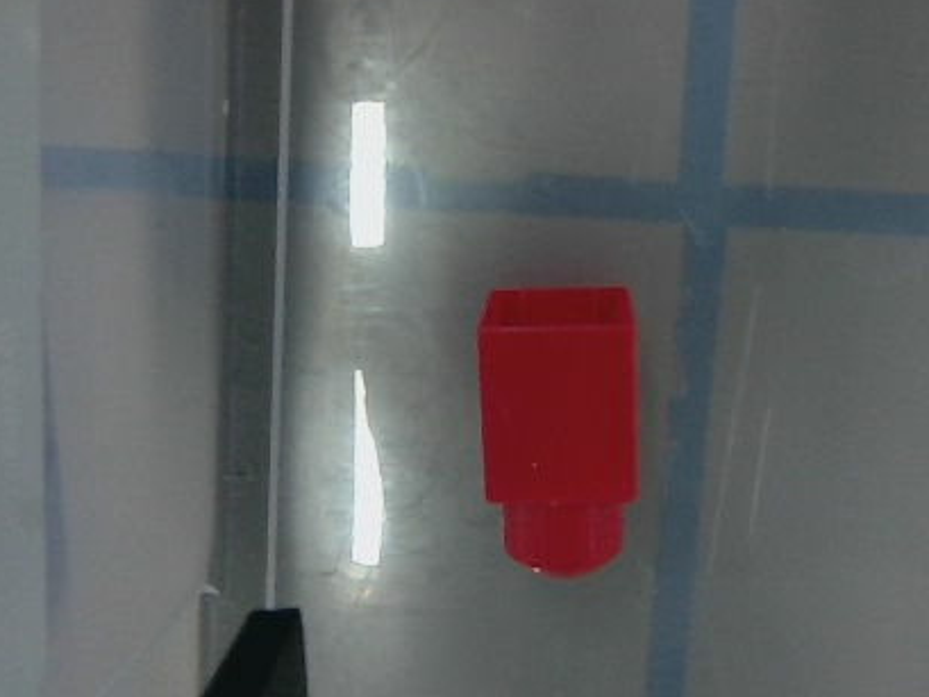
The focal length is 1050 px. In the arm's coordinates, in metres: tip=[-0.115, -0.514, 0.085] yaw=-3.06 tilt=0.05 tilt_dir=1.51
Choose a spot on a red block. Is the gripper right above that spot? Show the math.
Red block: at (559, 427)
Where the gripper would land: (604, 499)
Error right in the picture ≈ -0.008 m
Error up in the picture ≈ 0.016 m
Picture right, in the arm's axes = (cos(yaw), sin(yaw)) = (cos(-3.06), sin(-3.06)) = (-0.997, -0.082)
Picture up, in the arm's axes = (-sin(yaw), cos(yaw)) = (0.082, -0.997)
Move = error right · picture right + error up · picture up = -0.008 · (-0.997, -0.082) + 0.016 · (0.082, -0.997) = (0.009, -0.015) m
New position = tip + move = (-0.115, -0.514) + (0.009, -0.015) = (-0.106, -0.529) m
Length of the move = √(0.009² + (-0.015)²) = 0.017 m
Lined up (within 0.02 m)? 0.017 < 0.02, so yes
